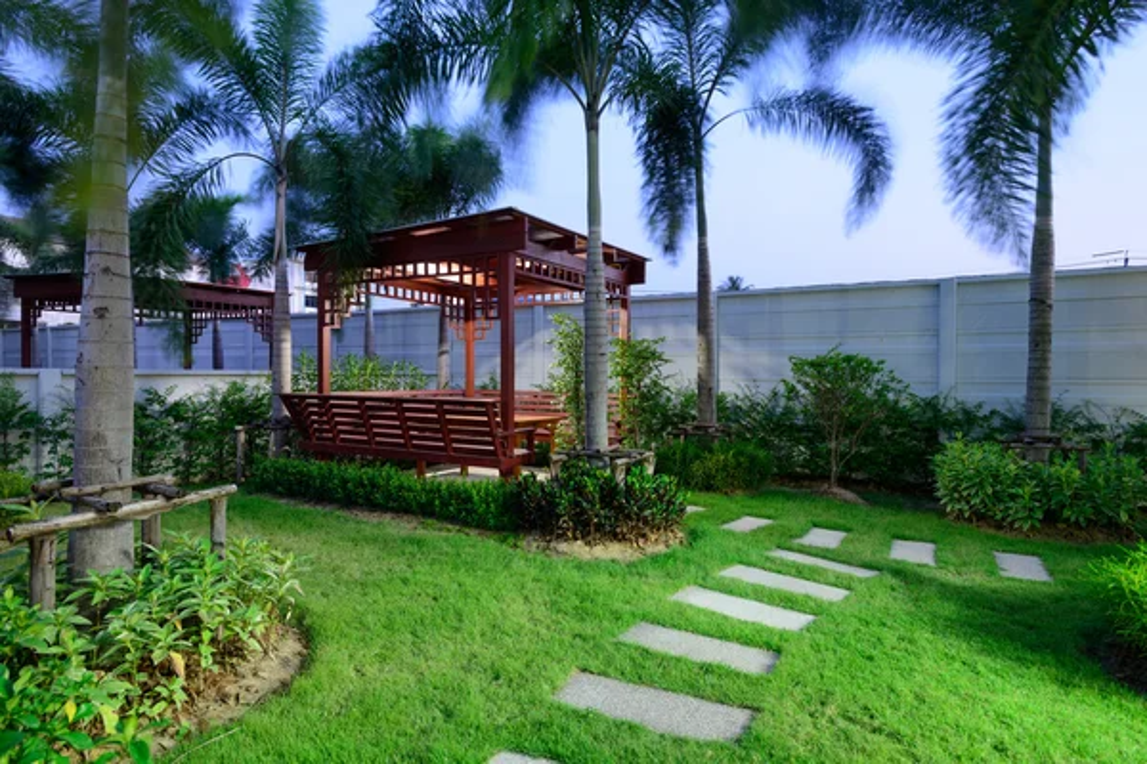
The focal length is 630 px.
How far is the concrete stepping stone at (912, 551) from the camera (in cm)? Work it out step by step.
Edge pixels: (890, 549), (935, 555)
Physical span ≈ 37.7 cm
Span in the image = √((935 - 890)² + (555 - 549)²) = 45 px
Distance from the camera = focal length × physical span / span in the image = 630 × 37.7 / 45 = 527.8 cm
